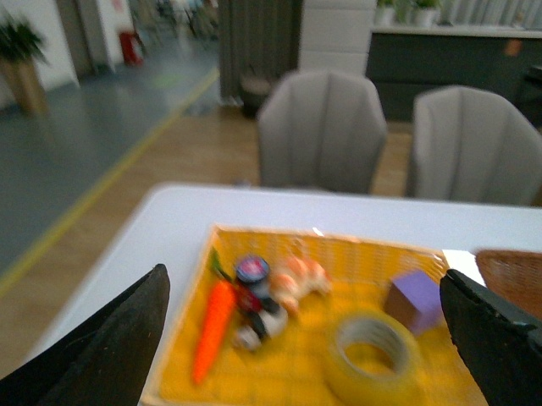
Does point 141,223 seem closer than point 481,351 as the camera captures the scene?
No

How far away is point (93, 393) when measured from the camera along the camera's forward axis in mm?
66

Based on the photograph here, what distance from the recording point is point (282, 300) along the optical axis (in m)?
0.458

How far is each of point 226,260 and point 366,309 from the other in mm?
213

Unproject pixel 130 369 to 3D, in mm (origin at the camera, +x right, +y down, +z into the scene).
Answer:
(-33, 38, 79)

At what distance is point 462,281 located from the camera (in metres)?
0.090

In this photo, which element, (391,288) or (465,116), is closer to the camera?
(391,288)

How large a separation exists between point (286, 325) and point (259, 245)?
0.123 meters

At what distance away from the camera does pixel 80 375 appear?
61 mm

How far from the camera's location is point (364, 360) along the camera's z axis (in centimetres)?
40.7

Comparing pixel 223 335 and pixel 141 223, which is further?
pixel 141 223

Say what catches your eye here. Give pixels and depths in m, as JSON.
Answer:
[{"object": "tape", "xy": [373, 359], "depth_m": 0.408}]

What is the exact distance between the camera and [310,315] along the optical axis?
463 mm

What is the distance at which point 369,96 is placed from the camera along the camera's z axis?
1.013 m

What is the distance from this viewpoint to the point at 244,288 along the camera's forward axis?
447 millimetres

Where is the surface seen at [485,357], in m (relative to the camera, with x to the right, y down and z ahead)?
(0.052, 0.036, 0.080)

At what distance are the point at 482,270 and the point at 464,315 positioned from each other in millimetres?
536

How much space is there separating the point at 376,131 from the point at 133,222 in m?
0.728
